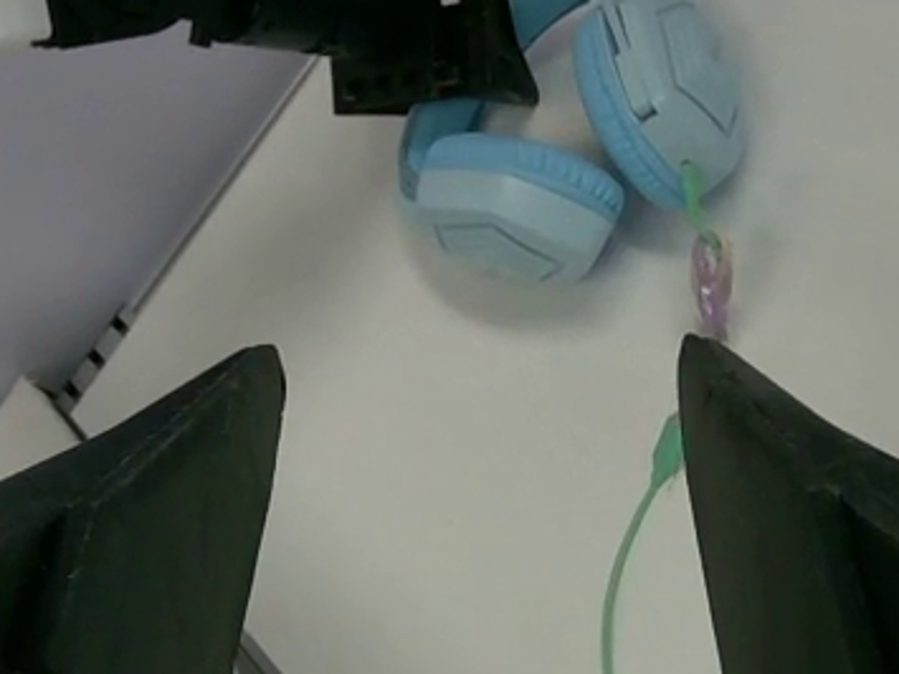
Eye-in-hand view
teleop check: sideways distance from claw to the headphones? -> right: 0.8 centimetres
Tell me the along-axis distance from the gripper's tips to the headphones. -> about 22.0 centimetres
